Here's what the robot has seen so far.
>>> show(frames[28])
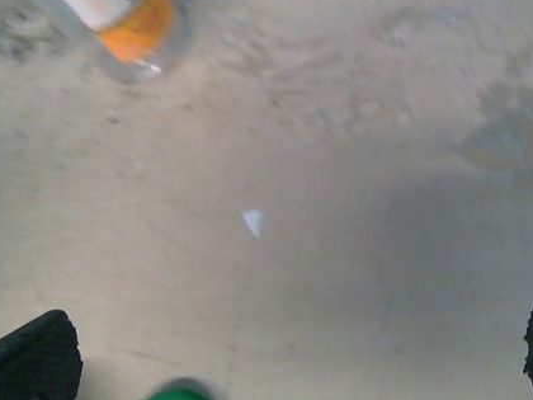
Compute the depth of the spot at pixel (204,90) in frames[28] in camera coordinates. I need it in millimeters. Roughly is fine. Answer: 278
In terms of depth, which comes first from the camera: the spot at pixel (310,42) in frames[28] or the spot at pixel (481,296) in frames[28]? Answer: spot at pixel (481,296) in frames[28]
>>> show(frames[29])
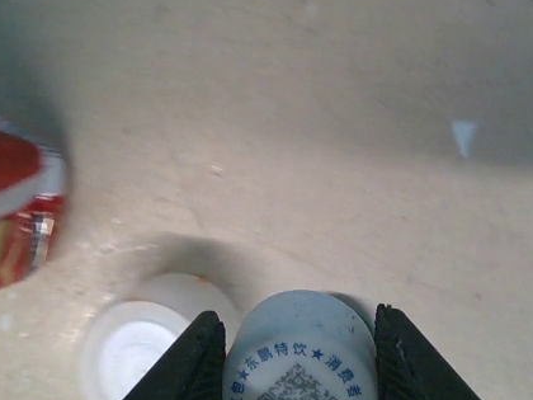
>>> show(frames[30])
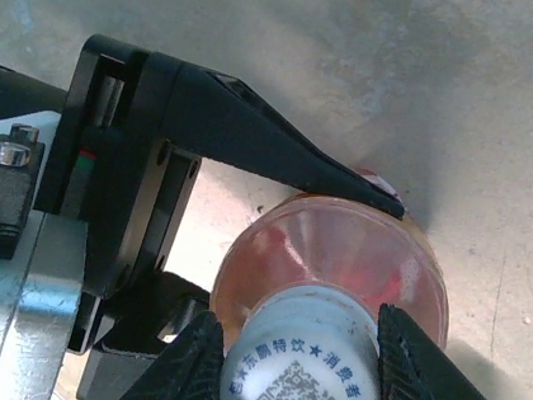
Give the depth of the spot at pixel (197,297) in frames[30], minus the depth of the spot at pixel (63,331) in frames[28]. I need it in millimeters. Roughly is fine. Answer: 107
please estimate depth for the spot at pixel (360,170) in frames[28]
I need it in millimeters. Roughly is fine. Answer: 238
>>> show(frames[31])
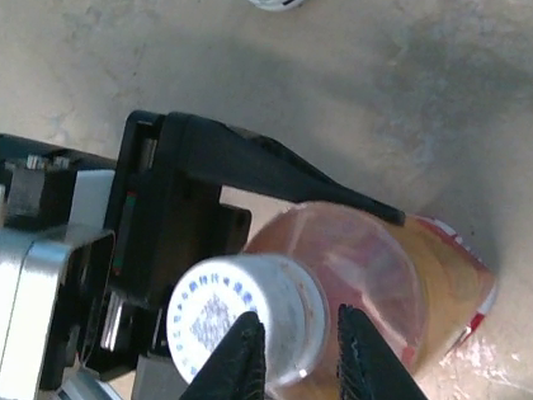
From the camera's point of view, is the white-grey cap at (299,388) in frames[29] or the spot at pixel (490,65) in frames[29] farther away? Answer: spot at pixel (490,65) in frames[29]
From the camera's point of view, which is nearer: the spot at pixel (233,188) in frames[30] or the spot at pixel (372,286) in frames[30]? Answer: spot at pixel (372,286) in frames[30]
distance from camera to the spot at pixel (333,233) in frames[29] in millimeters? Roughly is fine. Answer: 197
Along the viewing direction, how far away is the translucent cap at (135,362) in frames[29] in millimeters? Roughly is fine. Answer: 188
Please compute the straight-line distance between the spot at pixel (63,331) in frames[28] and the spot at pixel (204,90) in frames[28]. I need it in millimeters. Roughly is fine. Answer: 202
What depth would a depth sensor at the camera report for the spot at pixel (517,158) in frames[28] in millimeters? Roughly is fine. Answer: 220
